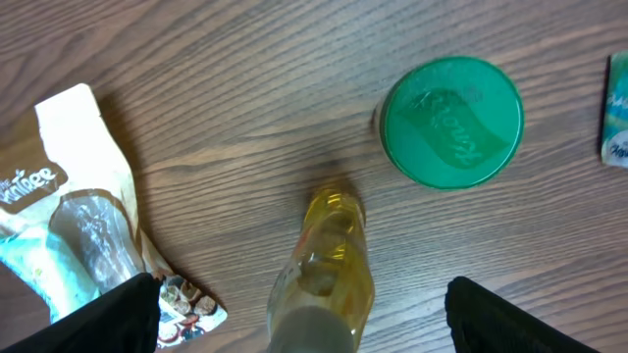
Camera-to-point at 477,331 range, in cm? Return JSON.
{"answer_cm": 7.9}
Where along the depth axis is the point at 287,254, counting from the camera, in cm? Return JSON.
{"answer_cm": 26.6}
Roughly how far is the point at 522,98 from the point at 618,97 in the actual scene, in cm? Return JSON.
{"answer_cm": 5.3}
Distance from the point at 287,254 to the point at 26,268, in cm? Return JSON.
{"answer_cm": 19.0}
